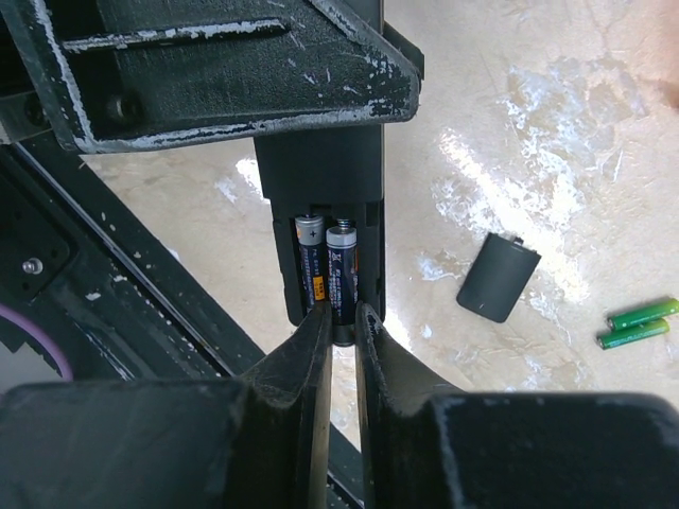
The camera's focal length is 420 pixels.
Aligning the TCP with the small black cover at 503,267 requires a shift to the right.
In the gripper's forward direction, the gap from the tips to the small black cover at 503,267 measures ninety-nine millimetres.
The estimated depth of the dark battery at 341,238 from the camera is one hundred thirty-one millimetres.
